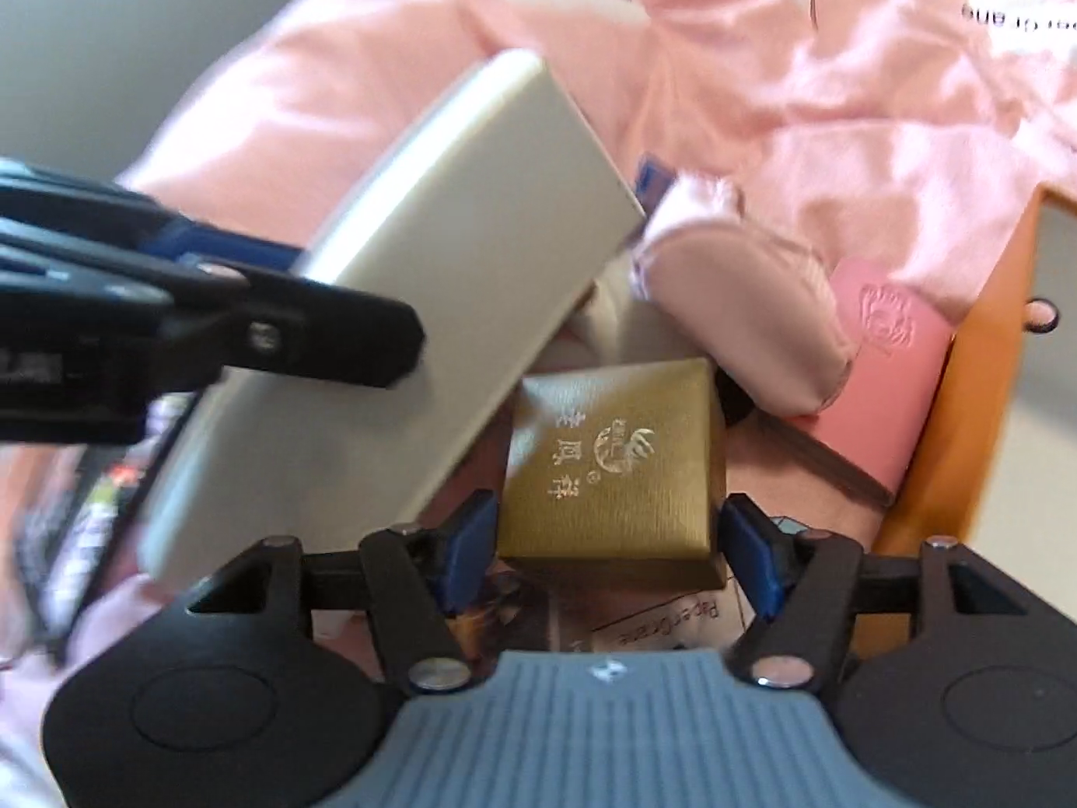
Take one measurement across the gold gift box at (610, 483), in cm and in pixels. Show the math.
True size ≈ 5.5 cm
Edges: (610, 587), (612, 367)
Size in pixels = sqrt((612 - 610)^2 + (587 - 367)^2) = 220 px
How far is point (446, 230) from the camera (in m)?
0.118
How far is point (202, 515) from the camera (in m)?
0.095
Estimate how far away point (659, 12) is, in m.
0.370
